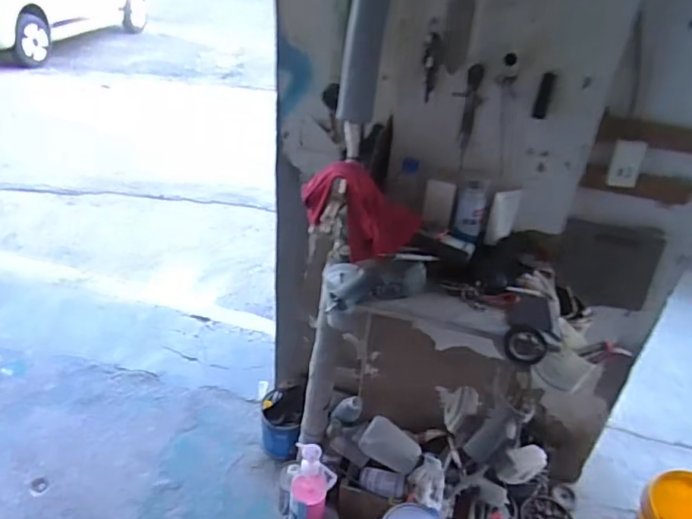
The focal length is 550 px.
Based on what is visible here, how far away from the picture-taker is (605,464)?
1.786 meters

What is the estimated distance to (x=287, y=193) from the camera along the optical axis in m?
1.442

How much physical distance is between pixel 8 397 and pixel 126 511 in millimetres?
631

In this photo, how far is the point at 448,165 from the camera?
3.789ft

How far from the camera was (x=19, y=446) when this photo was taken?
1.687 meters

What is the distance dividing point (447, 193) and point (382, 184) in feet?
0.524

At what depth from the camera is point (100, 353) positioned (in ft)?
6.665

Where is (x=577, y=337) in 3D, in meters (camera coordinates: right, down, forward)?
(0.471, 0.159, 1.122)

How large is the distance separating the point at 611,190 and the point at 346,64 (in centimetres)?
64.2

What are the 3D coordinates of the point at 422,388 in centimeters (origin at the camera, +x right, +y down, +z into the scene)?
(21.2, 36.1, 152.8)

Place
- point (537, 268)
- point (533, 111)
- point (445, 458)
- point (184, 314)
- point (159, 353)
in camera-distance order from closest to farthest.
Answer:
1. point (533, 111)
2. point (537, 268)
3. point (445, 458)
4. point (159, 353)
5. point (184, 314)

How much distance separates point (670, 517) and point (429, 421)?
76.8 cm

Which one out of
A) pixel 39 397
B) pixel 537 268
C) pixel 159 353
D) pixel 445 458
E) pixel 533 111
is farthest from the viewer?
pixel 159 353

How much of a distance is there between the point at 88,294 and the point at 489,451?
75.01 inches

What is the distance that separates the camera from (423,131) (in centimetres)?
112.7

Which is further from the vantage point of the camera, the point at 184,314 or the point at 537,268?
the point at 184,314

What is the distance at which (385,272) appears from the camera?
41.94 inches

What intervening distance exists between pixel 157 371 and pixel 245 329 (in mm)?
430

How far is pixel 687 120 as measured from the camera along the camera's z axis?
1.126 meters

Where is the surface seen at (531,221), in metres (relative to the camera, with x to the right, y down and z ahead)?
(0.396, -0.080, 1.173)

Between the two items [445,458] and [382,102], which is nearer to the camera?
[382,102]

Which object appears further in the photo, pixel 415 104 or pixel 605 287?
pixel 605 287

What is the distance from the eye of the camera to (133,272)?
2.582 meters
